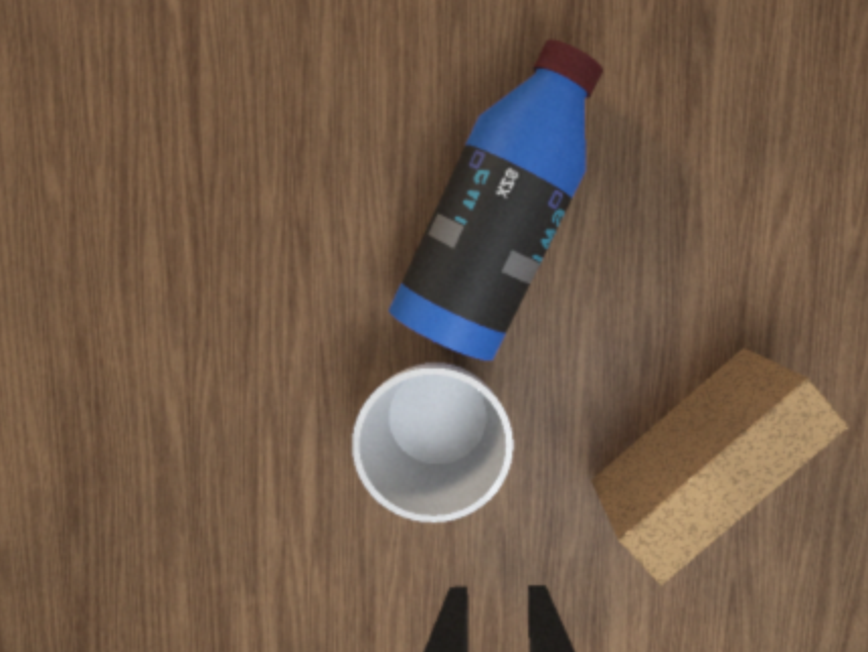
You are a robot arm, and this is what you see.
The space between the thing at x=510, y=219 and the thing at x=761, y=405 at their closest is 9.1 cm.
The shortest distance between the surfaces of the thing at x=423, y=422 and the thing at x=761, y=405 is 5.5 cm.
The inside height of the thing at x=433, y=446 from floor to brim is 5.2 cm.
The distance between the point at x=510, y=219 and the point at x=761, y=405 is 14.0 cm.
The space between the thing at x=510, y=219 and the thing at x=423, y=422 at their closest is 0.8 cm.
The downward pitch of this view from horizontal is 82°.
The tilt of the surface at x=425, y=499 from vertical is 7°.
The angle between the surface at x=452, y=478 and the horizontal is 79°.
